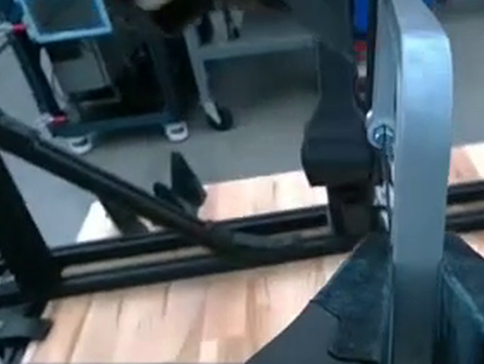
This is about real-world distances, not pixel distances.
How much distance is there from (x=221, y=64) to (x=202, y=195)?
255.3 cm

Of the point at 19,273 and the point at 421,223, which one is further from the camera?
the point at 19,273

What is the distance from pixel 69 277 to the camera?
0.700 metres

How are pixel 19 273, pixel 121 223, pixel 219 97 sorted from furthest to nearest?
pixel 219 97 → pixel 121 223 → pixel 19 273

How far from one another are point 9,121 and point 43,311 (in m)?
0.225

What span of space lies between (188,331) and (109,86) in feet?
7.251

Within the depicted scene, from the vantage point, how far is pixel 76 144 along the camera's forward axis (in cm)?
271.1

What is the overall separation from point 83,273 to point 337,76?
0.379 m

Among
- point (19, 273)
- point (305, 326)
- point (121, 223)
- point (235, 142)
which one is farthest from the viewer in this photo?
point (235, 142)

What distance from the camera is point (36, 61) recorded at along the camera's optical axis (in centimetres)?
254.8

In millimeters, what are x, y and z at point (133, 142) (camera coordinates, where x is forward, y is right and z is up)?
(2660, -472, 183)

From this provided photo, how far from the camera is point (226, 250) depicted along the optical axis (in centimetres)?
64.9

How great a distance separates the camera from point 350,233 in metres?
0.631

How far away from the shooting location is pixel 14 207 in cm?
62.5

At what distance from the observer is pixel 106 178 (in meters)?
0.604

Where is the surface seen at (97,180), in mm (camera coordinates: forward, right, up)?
(599, -141, 3)

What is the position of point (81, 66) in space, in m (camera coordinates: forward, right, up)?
(2.582, -0.677, 0.507)

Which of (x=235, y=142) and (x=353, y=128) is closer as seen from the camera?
(x=353, y=128)

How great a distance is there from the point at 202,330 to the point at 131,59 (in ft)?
7.411

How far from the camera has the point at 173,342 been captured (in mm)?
597

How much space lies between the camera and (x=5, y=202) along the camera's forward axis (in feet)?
2.023

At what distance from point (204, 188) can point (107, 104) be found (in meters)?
2.018

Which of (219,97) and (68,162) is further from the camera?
(219,97)
